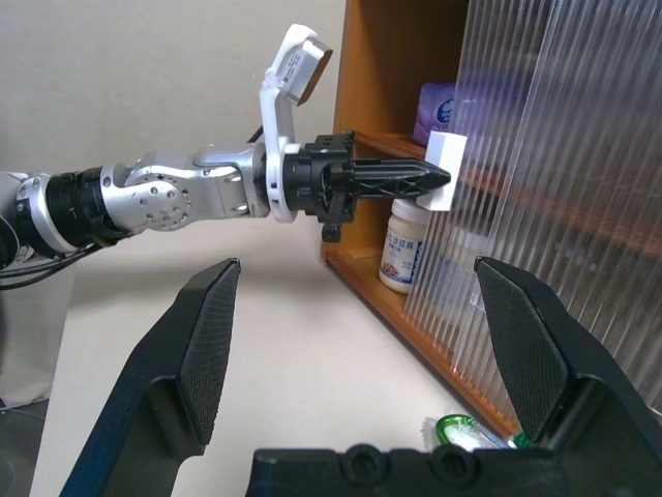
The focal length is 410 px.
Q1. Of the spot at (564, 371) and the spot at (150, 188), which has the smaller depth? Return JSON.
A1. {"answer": "spot at (564, 371)"}

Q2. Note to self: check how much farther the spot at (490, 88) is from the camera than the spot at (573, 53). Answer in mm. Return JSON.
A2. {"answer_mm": 48}

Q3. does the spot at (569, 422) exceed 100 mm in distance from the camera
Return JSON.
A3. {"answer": false}

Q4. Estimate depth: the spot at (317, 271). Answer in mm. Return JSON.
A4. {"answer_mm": 494}

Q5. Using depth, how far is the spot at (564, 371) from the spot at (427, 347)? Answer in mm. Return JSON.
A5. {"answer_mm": 289}

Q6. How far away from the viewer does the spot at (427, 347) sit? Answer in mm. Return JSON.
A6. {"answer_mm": 346}

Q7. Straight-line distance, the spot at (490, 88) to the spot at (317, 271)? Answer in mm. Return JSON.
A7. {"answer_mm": 295}

